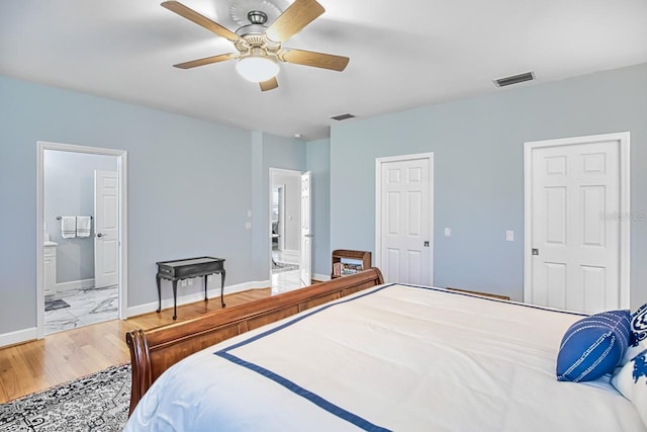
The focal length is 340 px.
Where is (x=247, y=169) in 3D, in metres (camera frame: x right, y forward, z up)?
(-1.24, 5.54, 0.76)

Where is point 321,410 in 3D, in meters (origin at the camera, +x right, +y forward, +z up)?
(0.00, 1.05, -0.60)

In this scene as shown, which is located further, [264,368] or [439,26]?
[439,26]

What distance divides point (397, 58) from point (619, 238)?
2.66 m

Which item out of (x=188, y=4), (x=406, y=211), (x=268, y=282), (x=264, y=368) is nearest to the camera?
(x=264, y=368)

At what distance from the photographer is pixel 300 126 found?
208 inches

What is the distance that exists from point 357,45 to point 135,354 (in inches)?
99.2

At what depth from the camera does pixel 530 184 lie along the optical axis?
11.9ft

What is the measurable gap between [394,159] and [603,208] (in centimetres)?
229

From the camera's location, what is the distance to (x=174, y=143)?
4.59 m

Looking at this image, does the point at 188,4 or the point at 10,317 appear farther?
the point at 10,317

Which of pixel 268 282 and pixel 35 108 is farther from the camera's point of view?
pixel 268 282

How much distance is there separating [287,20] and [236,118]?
308 cm

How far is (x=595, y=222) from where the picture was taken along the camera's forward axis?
3307 millimetres

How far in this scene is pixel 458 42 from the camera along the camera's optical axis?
2639mm

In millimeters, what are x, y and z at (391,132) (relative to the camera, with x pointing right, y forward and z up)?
(927, 4609, 1139)

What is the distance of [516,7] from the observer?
217 centimetres

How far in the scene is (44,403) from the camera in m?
2.31

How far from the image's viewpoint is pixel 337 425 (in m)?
0.98

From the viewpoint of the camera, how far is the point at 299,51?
2.28 meters

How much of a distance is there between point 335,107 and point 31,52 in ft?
9.64

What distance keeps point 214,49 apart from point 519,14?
2.23 metres

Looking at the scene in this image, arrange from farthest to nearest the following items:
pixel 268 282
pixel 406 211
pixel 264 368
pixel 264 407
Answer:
pixel 268 282 → pixel 406 211 → pixel 264 368 → pixel 264 407
